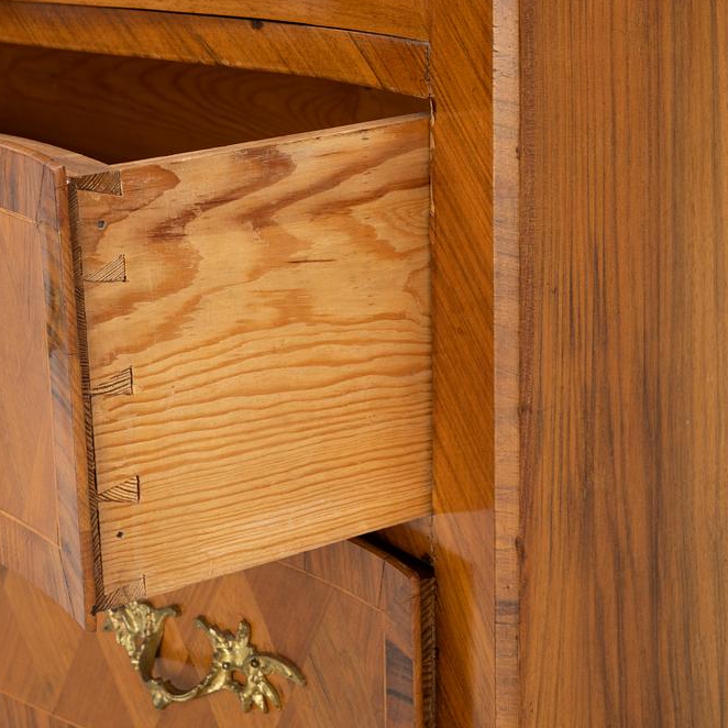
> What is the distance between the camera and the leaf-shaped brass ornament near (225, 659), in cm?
100.5cm
